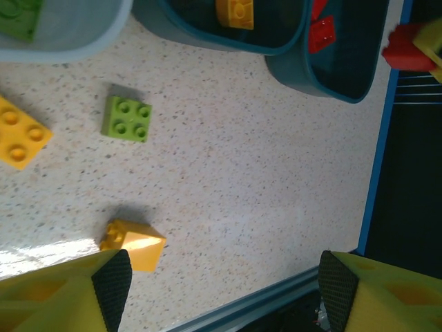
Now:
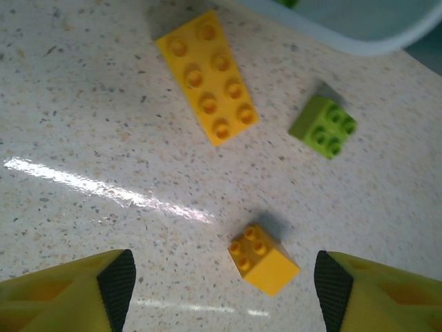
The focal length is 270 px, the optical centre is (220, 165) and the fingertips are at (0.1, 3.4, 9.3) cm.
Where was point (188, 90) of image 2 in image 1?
out of view
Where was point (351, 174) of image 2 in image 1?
[183, 146]
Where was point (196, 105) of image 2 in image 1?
out of view
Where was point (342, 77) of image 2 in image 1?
[127, 74]
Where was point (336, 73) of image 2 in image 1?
[120, 73]
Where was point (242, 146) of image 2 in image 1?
[62, 159]
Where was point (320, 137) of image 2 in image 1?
[122, 128]
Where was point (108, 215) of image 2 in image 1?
out of view
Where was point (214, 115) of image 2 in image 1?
[3, 144]
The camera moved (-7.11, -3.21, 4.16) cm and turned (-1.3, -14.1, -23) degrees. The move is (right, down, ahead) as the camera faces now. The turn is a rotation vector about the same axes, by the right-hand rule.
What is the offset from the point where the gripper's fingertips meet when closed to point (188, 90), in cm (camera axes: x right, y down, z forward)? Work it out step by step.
In image 1: out of view, so can't triangulate
Depth ~ 13.7 cm
Right of the camera = (x - centre x) * depth / focal length = (188 - 220) * 13.7 / 270 = -1.6 cm
Down from the camera = (y - centre y) * depth / focal length = (90 - 165) * 13.7 / 270 = -3.8 cm
From the fingertips = (right, down, depth) - fingertips = (-1.6, -3.8, 13.7) - (0.1, 3.4, 9.3) = (-1.7, -7.2, 4.4) cm
Would the fingertips close on that exact spot? no
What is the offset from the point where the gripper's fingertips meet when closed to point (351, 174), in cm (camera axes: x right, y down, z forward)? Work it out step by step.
In image 1: (183, 146)
Lens distortion: small
Without the rotation = (183, 146) rotated by (1.3, 14.1, 23) degrees = (260, 140)
Shift in x = 260 - 351 = -91 px
Pixels from centre = 260 - 220 = 40 px
Depth = (focal length * move right - pixels from centre * move ahead) / shift = (270 * (-7.11) - 40 * 4.16) / (-91) = (-1919.7 - 166.4) / (-91) = -2086.1 / (-91) = 22.9 cm
Right of the camera = (x - centre x) * depth / focal length = (351 - 220) * 22.9 / 270 = 11.1 cm
Down from the camera = (y - centre y) * depth / focal length = (174 - 165) * 22.9 / 270 = 0.8 cm
From the fingertips = (right, down, depth) - fingertips = (11.1, 0.8, 22.9) - (0.1, 3.4, 9.3) = (11.0, -2.6, 13.6) cm
Would the fingertips close on that exact spot? no
